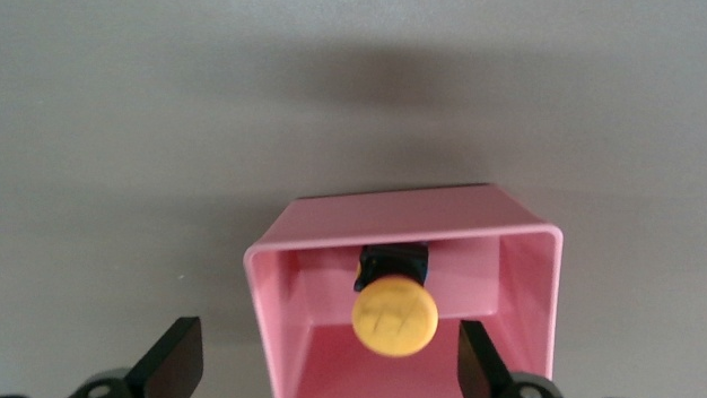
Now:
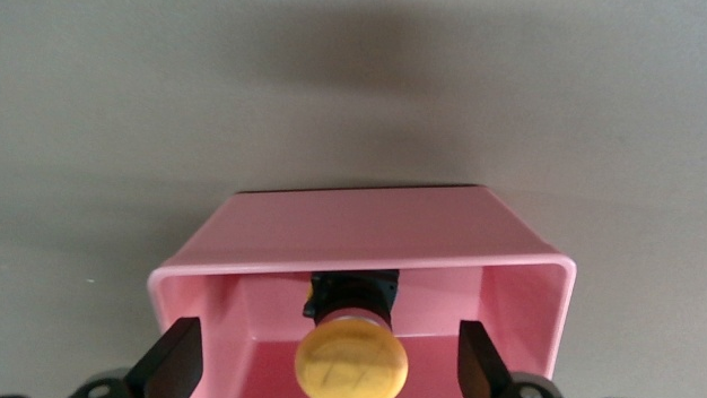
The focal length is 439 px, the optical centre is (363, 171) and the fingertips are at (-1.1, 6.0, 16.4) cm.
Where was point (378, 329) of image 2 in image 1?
[414, 286]
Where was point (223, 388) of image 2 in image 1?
[289, 359]
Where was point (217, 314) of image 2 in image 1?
[285, 294]
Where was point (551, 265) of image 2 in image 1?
[542, 233]
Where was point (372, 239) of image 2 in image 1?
[404, 222]
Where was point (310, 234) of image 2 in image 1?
[358, 222]
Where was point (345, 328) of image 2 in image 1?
[388, 284]
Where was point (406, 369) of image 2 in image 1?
[436, 317]
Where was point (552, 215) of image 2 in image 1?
[554, 206]
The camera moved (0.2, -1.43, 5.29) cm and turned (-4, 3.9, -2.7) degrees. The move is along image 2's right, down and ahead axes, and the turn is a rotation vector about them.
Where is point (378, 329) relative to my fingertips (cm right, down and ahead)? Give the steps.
Same point in image 1: (414, 286)
Lens distortion: small
Corrected for the turn = (414, 286) rotated by (4, -3.9, 2.7) degrees = (379, 255)
Parallax in y = 255 - 329 = -74 px
Pixels from centre = 255 - 171 = 84 px
Depth = (focal length · move down - pixels from centre · move ahead) / parallax = (439 · (-1.43) - 84 · 5.29) / (-74) = (-627.77 - 444.36) / (-74) = -1072.13 / (-74) = 14.5 cm
Right of the camera = (x - centre x) · depth / focal length = (378 - 363) · 14.5 / 439 = 0.5 cm
Down from the camera = (y - centre y) · depth / focal length = (329 - 171) · 14.5 / 439 = 5.2 cm
Offset = (right, down, depth) - fingertips = (0.5, 5.2, 14.5) - (-1.1, 6.0, 16.4) = (1.6, -0.8, -1.9) cm
Between the fingers? yes
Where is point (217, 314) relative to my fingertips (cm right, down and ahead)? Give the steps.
Same point in image 1: (285, 294)
Lens distortion: small
Corrected for the turn = (285, 294) rotated by (4, -3.9, 2.7) degrees = (250, 259)
Parallax in y = 259 - 314 = -55 px
Pixels from centre = 259 - 171 = 88 px
Depth = (focal length · move down - pixels from centre · move ahead) / parallax = (439 · (-1.43) - 88 · 5.29) / (-55) = (-627.77 - 465.52) / (-55) = -1093.29 / (-55) = 19.9 cm
Right of the camera = (x - centre x) · depth / focal length = (217 - 363) · 19.9 / 439 = -6.6 cm
Down from the camera = (y - centre y) · depth / focal length = (314 - 171) · 19.9 / 439 = 6.5 cm
Offset = (right, down, depth) - fingertips = (-6.6, 6.5, 19.9) - (-1.1, 6.0, 16.4) = (-5.5, 0.5, 3.5) cm
Between the fingers? no
